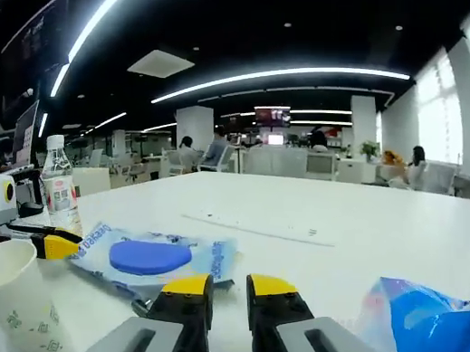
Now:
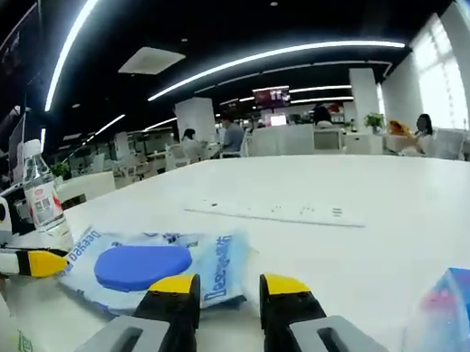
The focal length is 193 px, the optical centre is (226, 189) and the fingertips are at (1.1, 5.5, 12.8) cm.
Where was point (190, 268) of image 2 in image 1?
[191, 262]
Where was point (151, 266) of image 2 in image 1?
[161, 258]
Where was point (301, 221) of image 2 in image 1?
[282, 236]
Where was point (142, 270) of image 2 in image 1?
[154, 260]
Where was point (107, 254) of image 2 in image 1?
[119, 246]
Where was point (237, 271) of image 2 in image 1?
[229, 268]
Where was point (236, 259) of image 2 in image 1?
[228, 259]
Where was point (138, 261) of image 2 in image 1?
[149, 253]
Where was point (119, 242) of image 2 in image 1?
[127, 237]
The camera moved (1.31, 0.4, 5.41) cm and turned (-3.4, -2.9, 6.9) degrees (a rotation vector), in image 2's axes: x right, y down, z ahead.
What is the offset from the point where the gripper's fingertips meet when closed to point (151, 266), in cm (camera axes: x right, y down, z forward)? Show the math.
In image 1: (161, 258)
Lens distortion: too large to triangulate
Depth by eye ≈ 15.2 cm
Right of the camera ≈ -6.6 cm
Down from the camera ≈ 6.8 cm
From the fingertips = (right, down, depth) − fingertips = (-6.6, 6.8, 15.2) − (1.1, 5.5, 12.8) = (-7.7, 1.3, 2.4) cm
Between the fingers? no
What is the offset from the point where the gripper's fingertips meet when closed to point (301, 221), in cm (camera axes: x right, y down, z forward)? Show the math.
In image 1: (282, 236)
Lens distortion: small
With the camera's turn undone = (282, 236) rotated by (3.4, 2.9, -6.9) degrees = (297, 217)
Shift in x = 297 − 301 = -4 px, too small to triangulate
Depth by eye ≈ 23.6 cm
Right of the camera ≈ 9.8 cm
Down from the camera ≈ 4.1 cm
From the fingertips = (right, down, depth) − fingertips = (9.8, 4.1, 23.6) − (1.1, 5.5, 12.8) = (8.7, -1.4, 10.8) cm
Between the fingers? no
